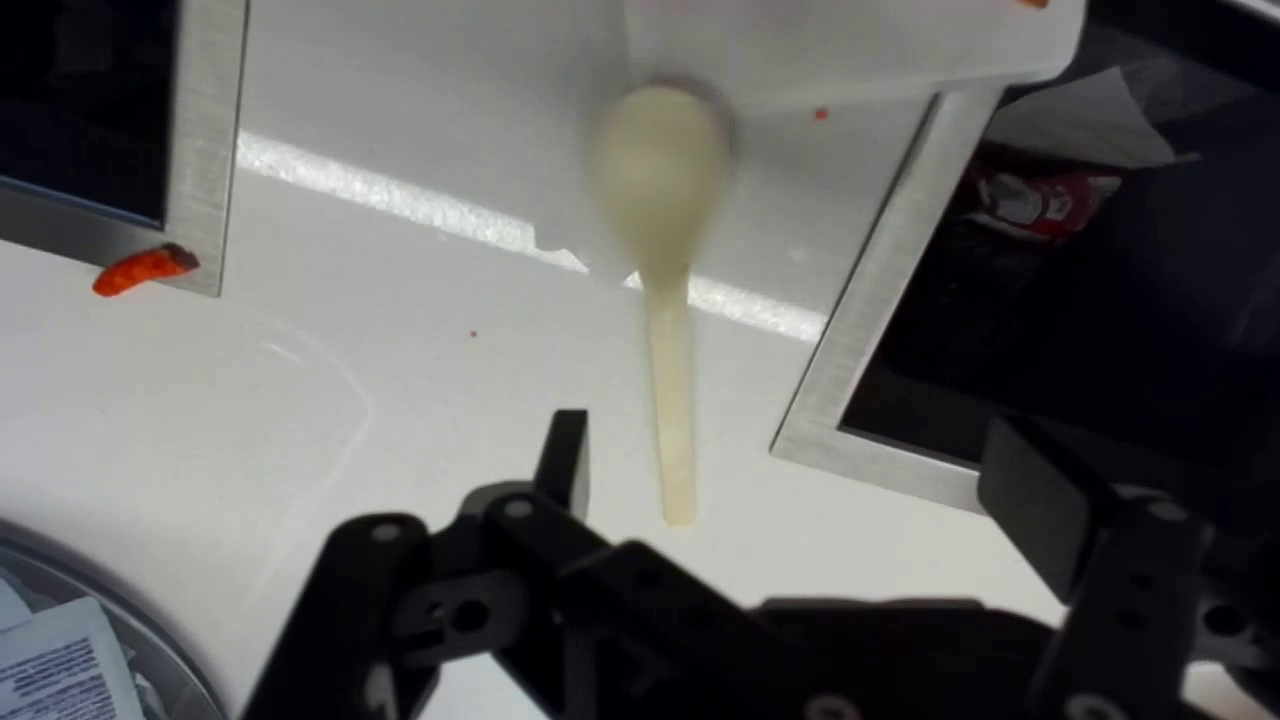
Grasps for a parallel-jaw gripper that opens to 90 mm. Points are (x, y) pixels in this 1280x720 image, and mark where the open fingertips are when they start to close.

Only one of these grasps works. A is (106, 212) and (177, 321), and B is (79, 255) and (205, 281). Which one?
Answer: A

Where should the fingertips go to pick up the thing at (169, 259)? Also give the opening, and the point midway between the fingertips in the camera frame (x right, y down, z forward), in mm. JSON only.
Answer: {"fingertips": [[93, 207], [189, 330]], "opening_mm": 41, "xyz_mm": [-148, -27, 216]}

